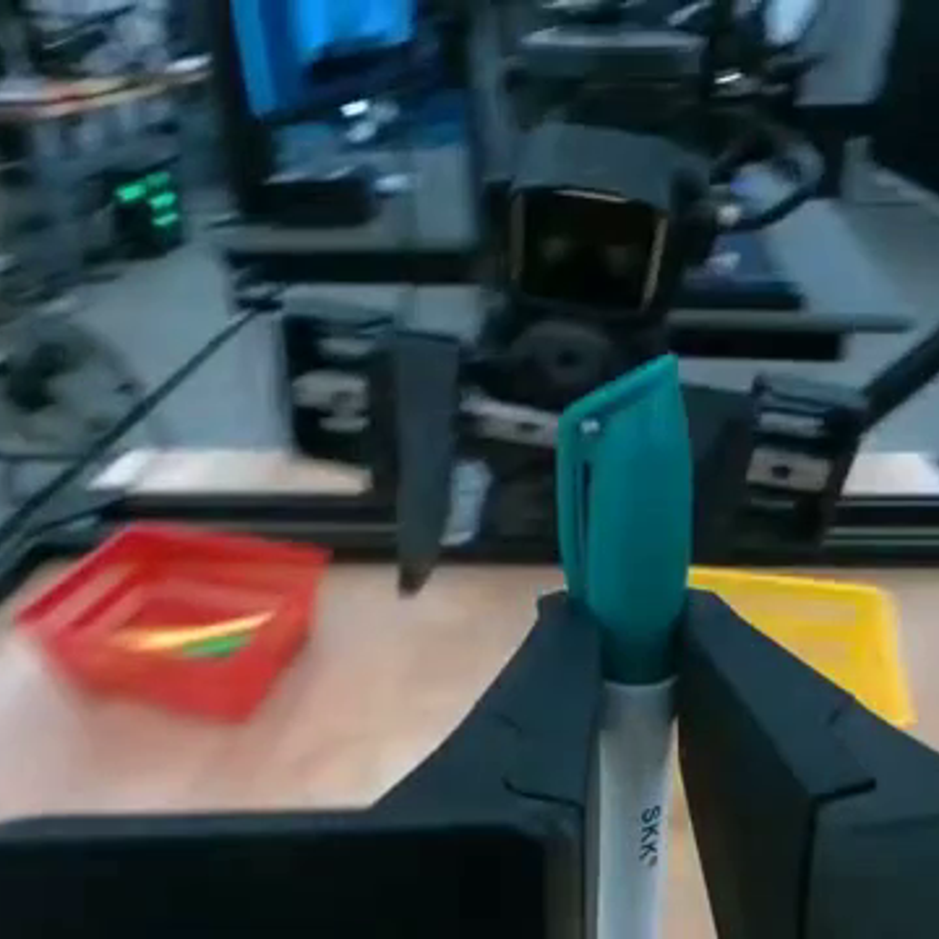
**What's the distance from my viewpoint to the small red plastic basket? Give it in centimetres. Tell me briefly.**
I'd say 57.7 centimetres.

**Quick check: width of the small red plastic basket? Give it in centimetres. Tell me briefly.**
About 16.1 centimetres across.

